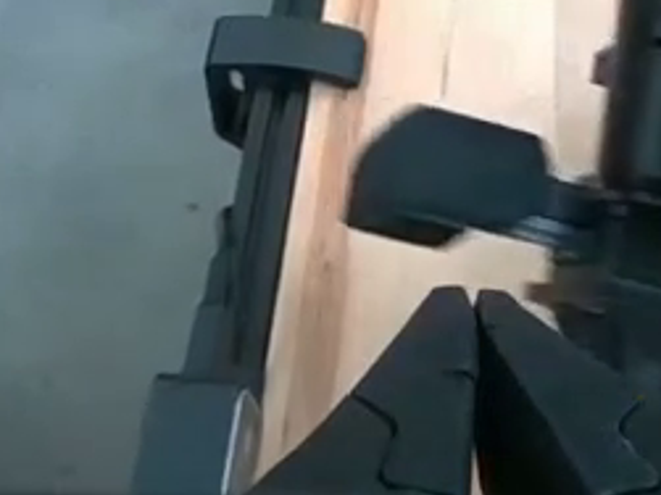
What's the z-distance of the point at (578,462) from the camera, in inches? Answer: I'd say 2.5 in.
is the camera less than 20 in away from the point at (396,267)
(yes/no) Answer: Yes
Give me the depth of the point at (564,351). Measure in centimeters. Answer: 8.3 cm.
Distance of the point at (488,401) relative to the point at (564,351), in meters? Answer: ~0.009 m
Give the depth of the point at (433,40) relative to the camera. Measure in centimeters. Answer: The camera is 35.0 cm from the point at (433,40).
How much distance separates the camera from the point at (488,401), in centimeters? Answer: It's 8.5 cm away.
